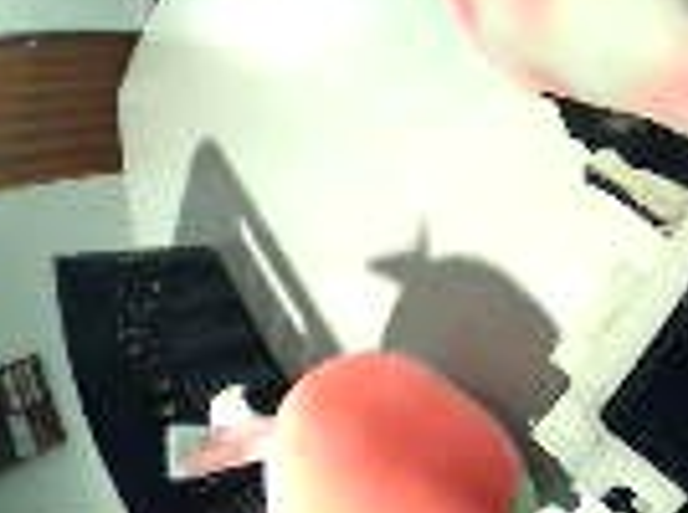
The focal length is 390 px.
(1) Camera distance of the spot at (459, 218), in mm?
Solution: 169
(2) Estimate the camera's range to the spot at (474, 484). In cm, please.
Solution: 10.8
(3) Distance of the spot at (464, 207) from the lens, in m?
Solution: 0.166
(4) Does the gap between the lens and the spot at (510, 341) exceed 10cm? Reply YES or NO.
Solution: YES
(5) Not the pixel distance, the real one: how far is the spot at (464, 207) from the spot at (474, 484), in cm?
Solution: 11.5
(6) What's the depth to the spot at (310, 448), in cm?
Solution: 12.2
